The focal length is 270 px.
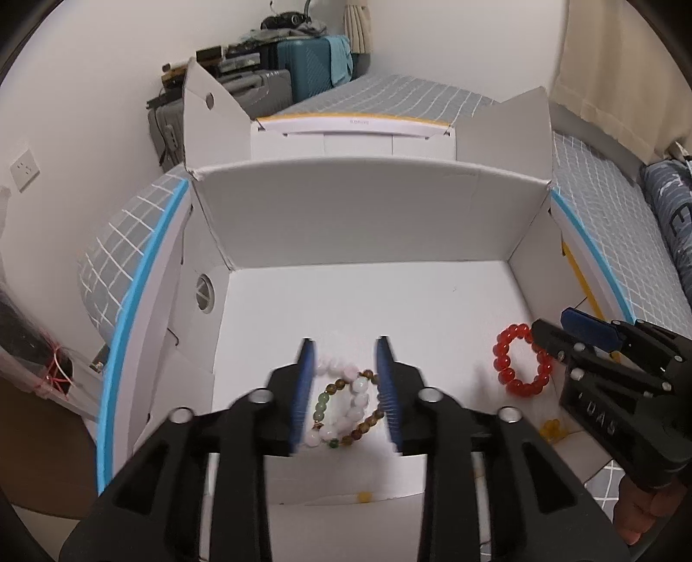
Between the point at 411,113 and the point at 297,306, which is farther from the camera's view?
the point at 411,113

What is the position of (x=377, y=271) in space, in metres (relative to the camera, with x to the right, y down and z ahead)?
(0.034, -0.013, 0.269)

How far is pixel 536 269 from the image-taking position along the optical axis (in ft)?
0.767

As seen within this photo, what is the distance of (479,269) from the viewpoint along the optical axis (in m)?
0.276

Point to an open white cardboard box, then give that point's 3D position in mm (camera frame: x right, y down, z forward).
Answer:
[368, 216], at (21, -59, 226)

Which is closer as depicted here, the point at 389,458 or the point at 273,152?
the point at 389,458

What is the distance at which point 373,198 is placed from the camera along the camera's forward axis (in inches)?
8.30

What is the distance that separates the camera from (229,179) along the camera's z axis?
0.181 metres

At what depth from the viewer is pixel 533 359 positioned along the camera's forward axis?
21.2cm

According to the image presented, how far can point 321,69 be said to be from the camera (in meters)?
0.778

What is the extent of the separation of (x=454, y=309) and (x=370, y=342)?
0.092m

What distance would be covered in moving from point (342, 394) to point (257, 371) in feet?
0.238

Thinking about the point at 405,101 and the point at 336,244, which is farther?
the point at 405,101

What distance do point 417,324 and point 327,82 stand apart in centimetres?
104.5

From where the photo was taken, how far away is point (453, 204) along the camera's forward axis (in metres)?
0.218

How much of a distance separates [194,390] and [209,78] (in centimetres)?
29.2

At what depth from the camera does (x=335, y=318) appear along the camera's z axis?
0.238 meters

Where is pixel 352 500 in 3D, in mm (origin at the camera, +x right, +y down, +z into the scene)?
(6, 160, 148)

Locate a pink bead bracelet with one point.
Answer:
(342, 368)
